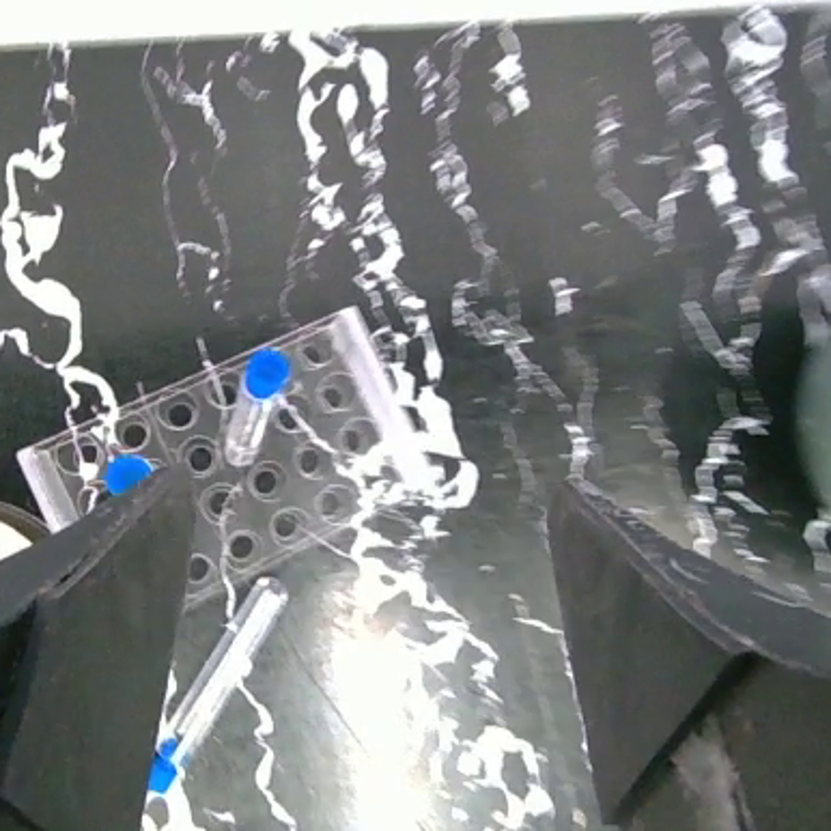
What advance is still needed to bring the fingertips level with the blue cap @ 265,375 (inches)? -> 3.5
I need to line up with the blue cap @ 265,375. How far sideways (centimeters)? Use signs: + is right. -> -3.6
